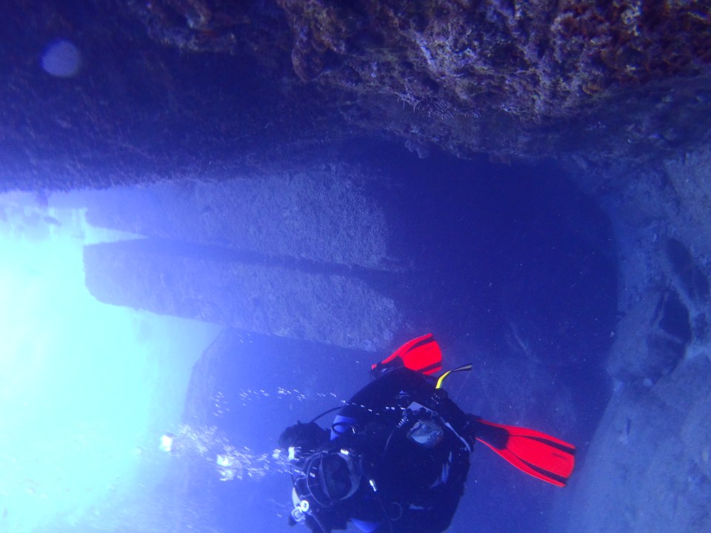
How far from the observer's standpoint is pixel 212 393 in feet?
24.2

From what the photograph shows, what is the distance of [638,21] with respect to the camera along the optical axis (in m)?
1.43

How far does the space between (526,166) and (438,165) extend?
35.9 inches

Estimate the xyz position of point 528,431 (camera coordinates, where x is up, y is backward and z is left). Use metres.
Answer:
(-1.47, -3.41, -1.54)

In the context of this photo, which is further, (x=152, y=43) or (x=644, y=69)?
(x=152, y=43)

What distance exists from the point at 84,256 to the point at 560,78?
28.0ft

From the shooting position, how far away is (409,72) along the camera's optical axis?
2363 mm

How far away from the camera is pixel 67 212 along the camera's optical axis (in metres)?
14.1

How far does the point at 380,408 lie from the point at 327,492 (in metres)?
0.69

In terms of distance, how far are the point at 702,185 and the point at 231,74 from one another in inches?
144

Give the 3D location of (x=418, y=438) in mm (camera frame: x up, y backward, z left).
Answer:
(-1241, -2762, -451)

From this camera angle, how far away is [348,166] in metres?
4.17

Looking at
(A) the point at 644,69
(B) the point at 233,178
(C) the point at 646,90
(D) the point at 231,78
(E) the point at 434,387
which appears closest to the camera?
(A) the point at 644,69

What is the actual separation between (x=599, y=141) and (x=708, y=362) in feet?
6.96

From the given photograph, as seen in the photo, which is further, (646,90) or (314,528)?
(314,528)

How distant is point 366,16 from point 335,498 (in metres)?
3.00

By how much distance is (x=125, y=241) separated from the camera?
24.6ft

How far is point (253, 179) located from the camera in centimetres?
484

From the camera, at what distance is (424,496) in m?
2.74

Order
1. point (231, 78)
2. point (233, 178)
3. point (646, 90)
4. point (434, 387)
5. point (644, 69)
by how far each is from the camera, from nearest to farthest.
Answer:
point (644, 69)
point (646, 90)
point (231, 78)
point (434, 387)
point (233, 178)

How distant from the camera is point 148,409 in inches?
841

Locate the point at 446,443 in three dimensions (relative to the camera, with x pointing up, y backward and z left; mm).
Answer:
(-1304, -2830, -670)

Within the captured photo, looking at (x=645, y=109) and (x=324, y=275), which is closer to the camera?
(x=645, y=109)
